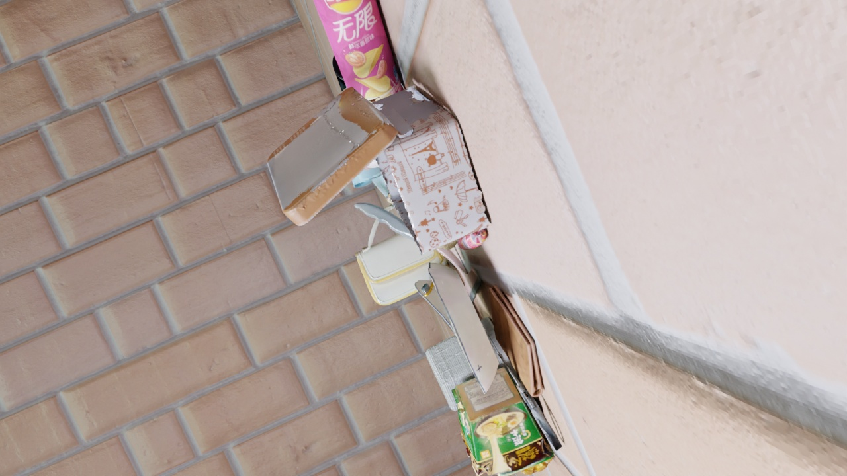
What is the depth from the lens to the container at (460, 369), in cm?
93.8
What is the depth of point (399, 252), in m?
1.161
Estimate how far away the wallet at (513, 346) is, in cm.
74.2
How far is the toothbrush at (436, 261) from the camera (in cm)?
108.1
